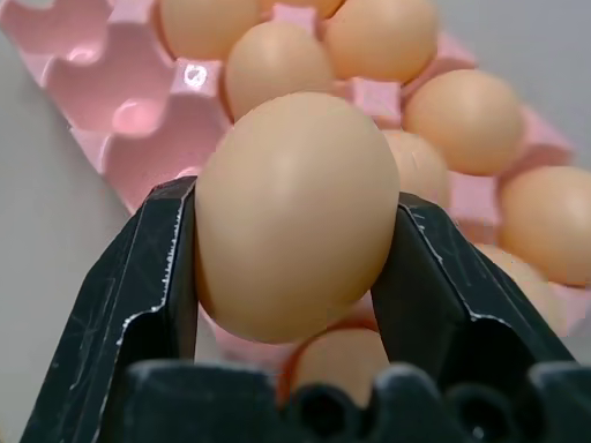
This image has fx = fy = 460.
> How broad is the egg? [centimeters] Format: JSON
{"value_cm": 3.4}
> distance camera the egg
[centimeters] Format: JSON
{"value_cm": 7.2}
